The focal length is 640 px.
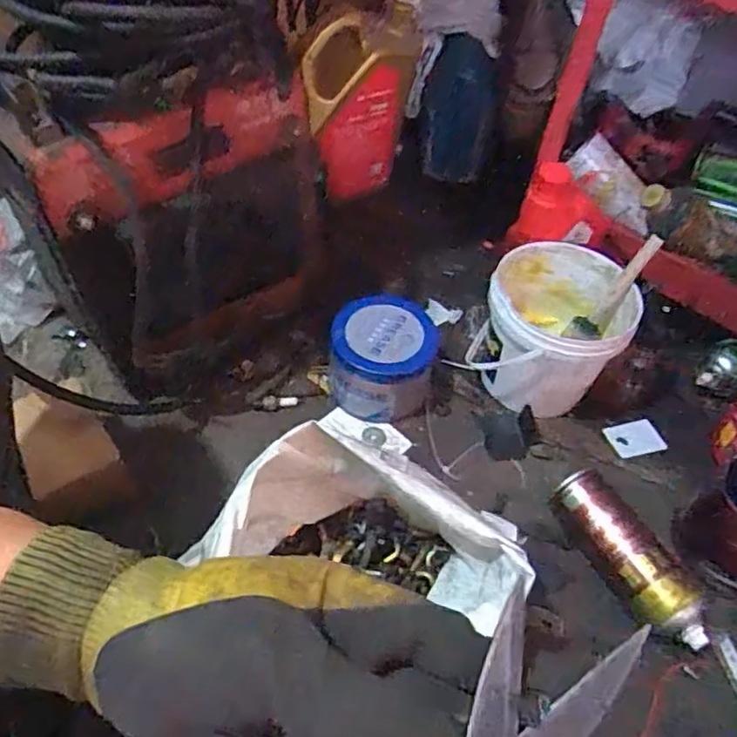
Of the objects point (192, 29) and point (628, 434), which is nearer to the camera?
point (192, 29)

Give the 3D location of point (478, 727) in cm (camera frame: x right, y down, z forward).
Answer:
(3.8, 12.3, 22.1)

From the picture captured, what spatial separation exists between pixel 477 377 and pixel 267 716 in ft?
1.958

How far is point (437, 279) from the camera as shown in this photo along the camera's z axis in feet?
3.131

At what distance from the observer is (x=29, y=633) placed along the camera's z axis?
0.240 m

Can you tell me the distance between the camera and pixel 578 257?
2.534 feet

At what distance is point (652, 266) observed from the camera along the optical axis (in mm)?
794

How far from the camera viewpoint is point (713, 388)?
815 millimetres

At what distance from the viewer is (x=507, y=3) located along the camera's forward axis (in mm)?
867

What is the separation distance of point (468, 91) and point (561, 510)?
23.09 inches

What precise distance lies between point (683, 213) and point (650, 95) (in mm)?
263

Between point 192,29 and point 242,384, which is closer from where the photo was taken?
point 192,29

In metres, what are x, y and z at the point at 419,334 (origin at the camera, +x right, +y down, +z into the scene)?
(0.060, -0.039, 0.753)

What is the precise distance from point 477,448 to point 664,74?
575 millimetres

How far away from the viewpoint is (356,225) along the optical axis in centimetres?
105.6

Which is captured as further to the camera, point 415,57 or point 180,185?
point 415,57

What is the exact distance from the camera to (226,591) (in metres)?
0.227

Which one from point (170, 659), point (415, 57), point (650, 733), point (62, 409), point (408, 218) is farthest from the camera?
point (408, 218)

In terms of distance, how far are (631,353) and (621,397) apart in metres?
0.069

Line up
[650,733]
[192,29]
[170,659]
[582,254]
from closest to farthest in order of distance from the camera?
[170,659], [192,29], [650,733], [582,254]

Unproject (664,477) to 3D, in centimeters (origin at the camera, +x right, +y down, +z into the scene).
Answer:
(33.4, 12.4, 72.7)

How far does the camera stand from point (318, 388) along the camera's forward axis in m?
0.800

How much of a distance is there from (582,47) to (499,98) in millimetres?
121
